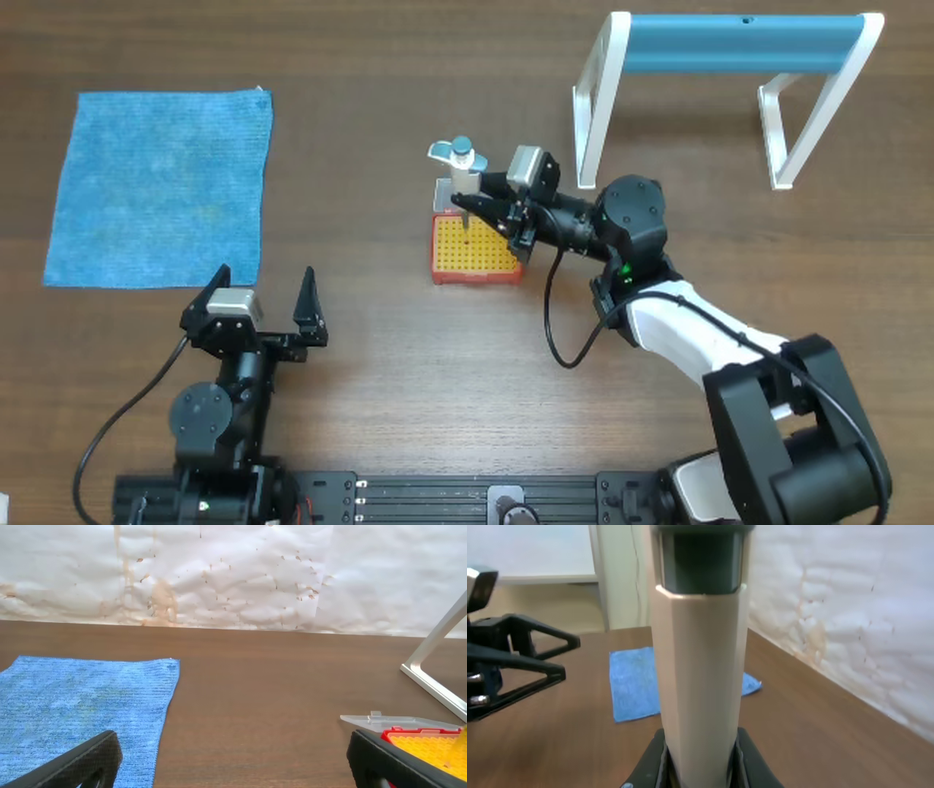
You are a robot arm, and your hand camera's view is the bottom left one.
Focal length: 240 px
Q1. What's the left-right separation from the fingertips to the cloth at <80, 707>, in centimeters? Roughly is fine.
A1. 23 centimeters to the left.

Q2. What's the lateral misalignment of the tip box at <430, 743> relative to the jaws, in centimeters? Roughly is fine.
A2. 22 centimeters to the right.

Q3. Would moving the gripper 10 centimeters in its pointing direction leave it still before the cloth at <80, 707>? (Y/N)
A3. Y.

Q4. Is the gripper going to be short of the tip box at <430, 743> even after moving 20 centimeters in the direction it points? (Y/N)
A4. N.

